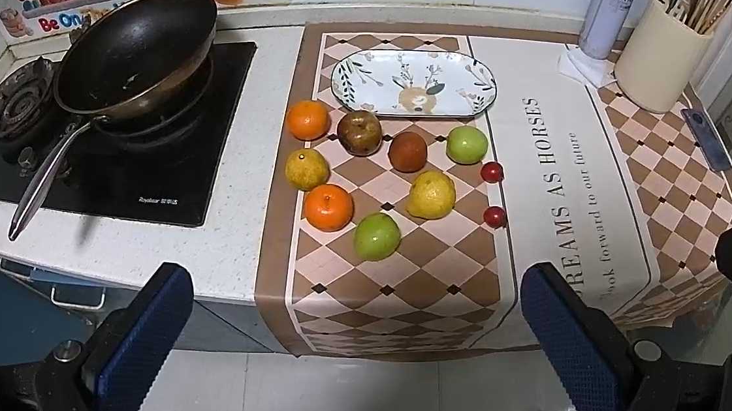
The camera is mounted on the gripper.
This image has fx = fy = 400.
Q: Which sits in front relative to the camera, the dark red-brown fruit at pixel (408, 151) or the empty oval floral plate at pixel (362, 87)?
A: The dark red-brown fruit is in front.
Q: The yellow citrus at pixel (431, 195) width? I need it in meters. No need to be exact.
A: It's about 0.06 m across.
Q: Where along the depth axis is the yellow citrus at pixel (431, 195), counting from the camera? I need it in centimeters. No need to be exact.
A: Approximately 50 cm.
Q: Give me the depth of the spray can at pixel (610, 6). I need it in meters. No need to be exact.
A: I'd estimate 0.63 m.
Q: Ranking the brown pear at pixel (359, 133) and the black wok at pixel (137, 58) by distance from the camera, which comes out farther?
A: The black wok is further.
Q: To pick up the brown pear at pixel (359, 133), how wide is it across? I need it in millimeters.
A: About 67 mm, judging by the image.
